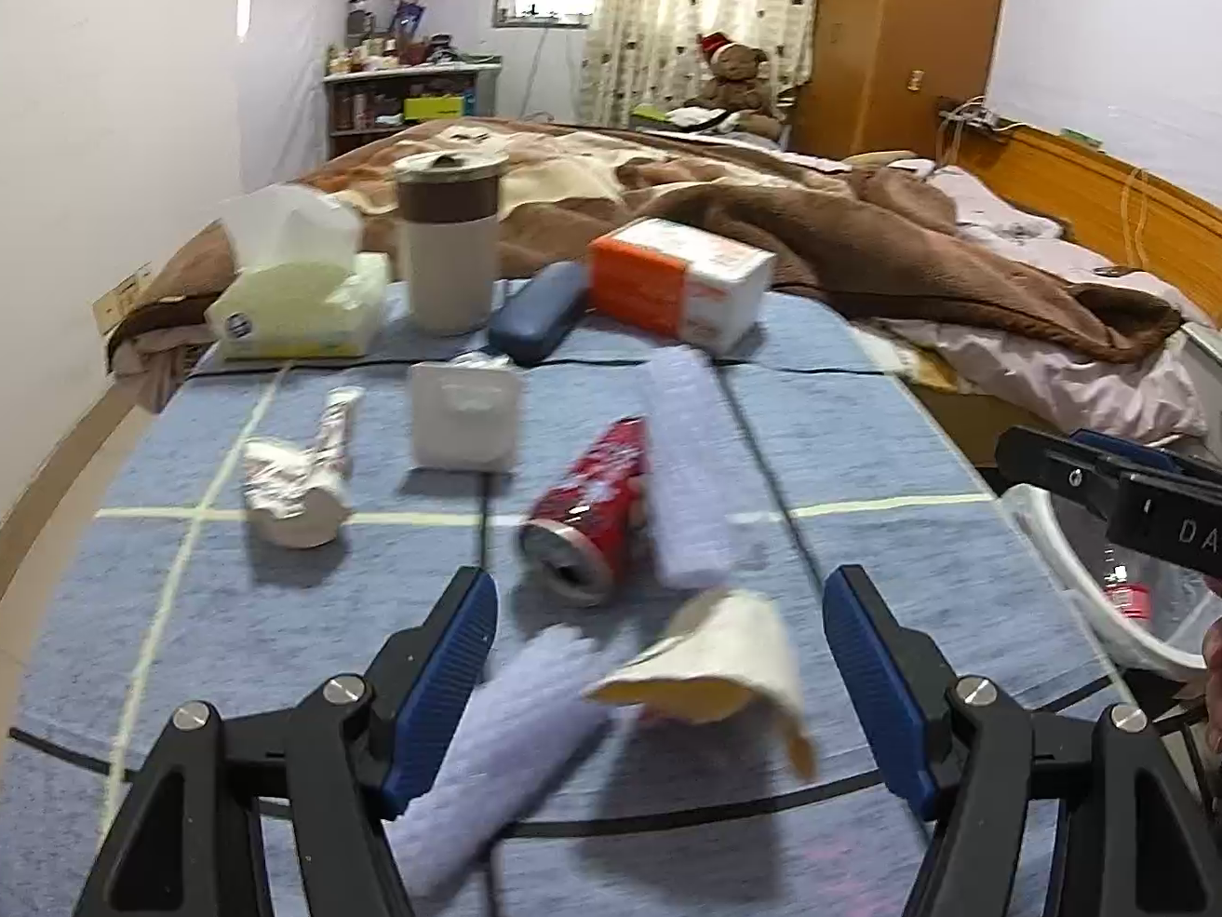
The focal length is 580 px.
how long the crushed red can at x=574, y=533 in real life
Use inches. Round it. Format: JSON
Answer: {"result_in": 3}
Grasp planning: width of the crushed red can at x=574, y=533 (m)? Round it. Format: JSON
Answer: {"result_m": 0.04}
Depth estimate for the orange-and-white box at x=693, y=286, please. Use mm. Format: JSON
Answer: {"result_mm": 424}
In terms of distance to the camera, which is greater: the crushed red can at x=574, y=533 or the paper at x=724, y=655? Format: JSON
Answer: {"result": "crushed red can"}
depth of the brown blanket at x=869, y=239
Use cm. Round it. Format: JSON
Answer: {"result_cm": 75}
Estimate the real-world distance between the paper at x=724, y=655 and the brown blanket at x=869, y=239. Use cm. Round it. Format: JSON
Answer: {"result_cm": 74}
